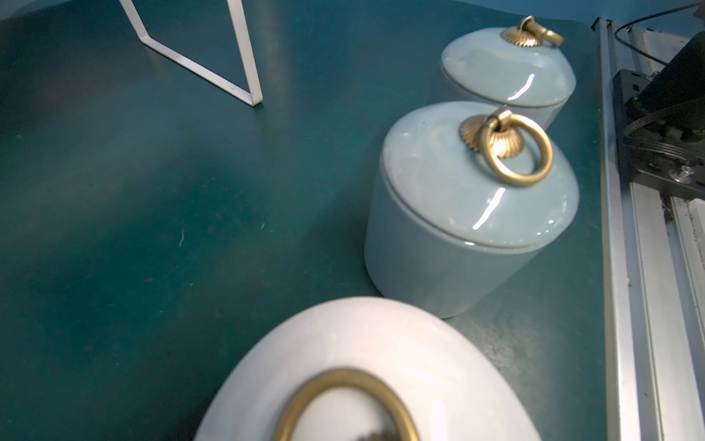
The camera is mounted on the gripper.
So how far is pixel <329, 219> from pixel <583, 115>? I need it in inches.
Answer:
Approx. 11.5 inches.
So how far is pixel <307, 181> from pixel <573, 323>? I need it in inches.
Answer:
Approx. 7.4 inches.
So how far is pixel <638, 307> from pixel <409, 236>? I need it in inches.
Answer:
Approx. 6.8 inches.
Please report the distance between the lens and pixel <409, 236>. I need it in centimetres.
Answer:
Approx. 9.3 centimetres.
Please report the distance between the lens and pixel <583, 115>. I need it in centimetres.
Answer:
Approx. 25.8 centimetres.
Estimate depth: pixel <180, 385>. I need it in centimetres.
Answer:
Approx. 11.8 centimetres.
